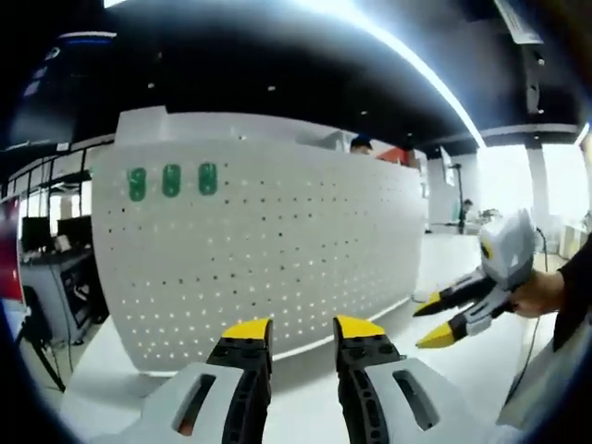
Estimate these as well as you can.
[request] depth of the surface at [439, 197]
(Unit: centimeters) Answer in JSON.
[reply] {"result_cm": 419.3}
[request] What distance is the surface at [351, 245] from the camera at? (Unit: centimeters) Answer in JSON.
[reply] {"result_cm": 36.0}
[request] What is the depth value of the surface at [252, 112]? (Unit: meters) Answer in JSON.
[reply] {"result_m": 2.569}
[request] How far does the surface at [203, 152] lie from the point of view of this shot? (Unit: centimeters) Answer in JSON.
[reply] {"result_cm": 23.2}
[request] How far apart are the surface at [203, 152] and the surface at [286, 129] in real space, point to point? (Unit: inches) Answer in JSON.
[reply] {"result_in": 116.5}
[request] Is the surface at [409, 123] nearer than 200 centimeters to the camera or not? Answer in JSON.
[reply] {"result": false}
